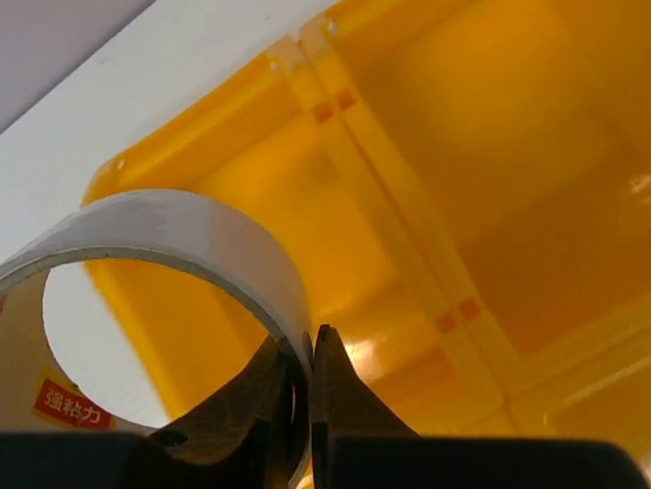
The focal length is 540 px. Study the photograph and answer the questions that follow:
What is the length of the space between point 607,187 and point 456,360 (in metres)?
0.12

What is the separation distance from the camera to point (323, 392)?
9.5 centimetres

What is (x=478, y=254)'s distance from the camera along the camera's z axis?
26.3cm

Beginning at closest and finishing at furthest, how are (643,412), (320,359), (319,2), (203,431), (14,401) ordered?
(203,431)
(320,359)
(14,401)
(643,412)
(319,2)

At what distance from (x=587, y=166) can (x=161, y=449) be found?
25.8cm

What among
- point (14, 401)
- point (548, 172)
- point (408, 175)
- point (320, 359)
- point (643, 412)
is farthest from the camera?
point (548, 172)

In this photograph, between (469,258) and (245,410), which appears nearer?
(245,410)

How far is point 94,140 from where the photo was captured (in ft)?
1.01

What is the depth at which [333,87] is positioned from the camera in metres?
0.20

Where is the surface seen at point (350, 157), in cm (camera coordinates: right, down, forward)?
(0.9, -3.2, 20.0)

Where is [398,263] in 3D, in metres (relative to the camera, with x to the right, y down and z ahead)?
(0.027, 0.007, 0.195)

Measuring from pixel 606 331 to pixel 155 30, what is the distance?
269 millimetres

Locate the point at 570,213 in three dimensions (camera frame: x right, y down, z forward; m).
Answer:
(0.116, -0.014, 0.254)

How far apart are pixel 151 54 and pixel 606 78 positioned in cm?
23.2

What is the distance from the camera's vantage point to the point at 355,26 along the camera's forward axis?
0.23 meters

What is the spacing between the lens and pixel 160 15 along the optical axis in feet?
0.99

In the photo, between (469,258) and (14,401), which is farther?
(469,258)

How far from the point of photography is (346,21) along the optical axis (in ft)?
0.77

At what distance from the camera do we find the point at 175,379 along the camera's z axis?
0.21 m

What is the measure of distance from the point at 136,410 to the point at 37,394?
0.527ft

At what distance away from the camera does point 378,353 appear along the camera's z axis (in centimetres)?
27.0

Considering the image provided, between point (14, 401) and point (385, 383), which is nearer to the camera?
point (14, 401)

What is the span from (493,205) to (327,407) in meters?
0.20
